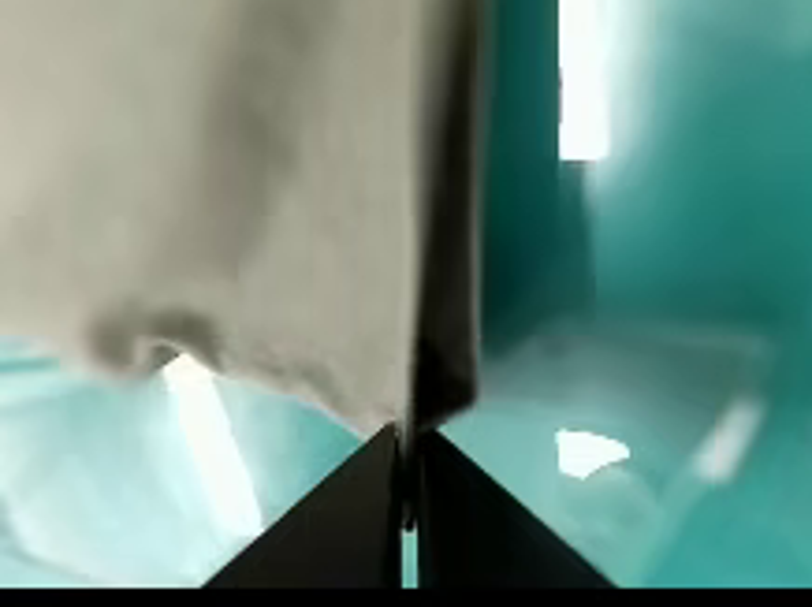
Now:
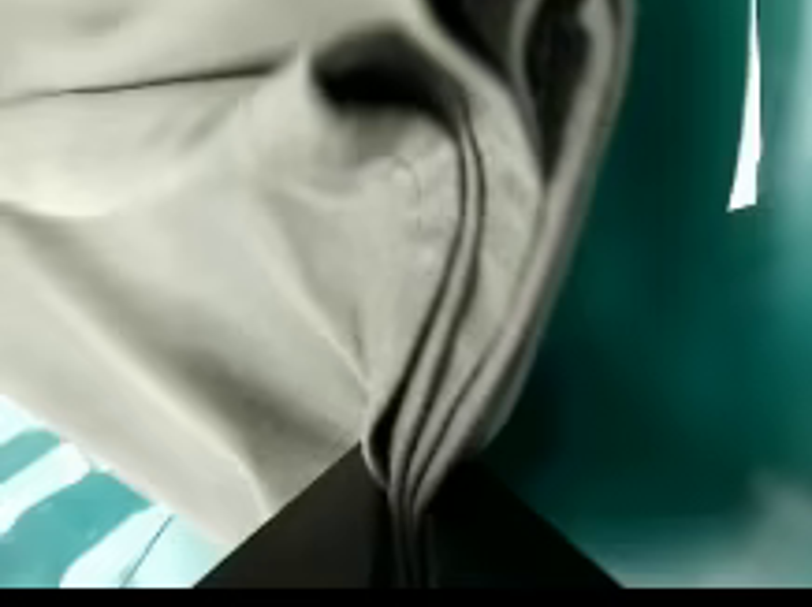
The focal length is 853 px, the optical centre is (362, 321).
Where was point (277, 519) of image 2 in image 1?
on the gripper
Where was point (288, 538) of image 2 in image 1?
on the gripper
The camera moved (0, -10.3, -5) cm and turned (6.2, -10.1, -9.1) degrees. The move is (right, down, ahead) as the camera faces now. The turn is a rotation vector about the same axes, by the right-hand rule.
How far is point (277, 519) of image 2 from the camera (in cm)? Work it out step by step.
Match in image 1: it moves with the camera, so can't triangulate
Depth ≈ 12.3 cm
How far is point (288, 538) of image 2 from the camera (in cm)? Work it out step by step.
Match in image 1: it moves with the camera, so can't triangulate
Depth ≈ 11.7 cm
